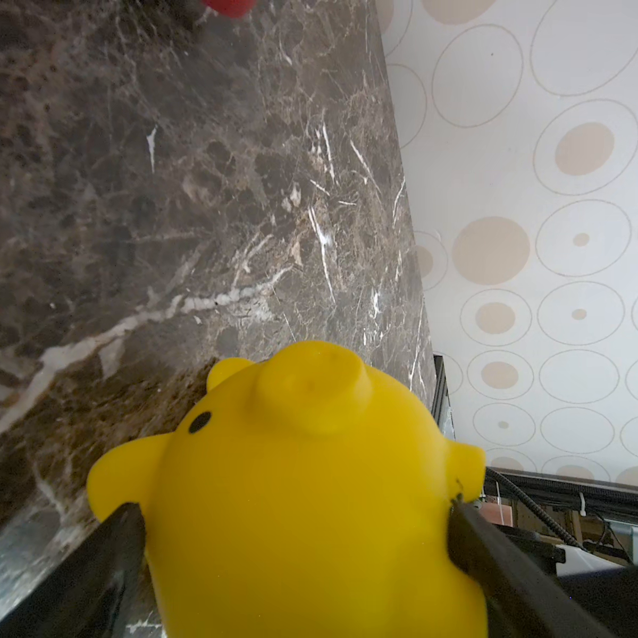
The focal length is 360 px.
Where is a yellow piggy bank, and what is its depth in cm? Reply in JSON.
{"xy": [296, 490], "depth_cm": 8.2}
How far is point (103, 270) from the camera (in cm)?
12.1
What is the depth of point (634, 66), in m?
0.398
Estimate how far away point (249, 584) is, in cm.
7.7
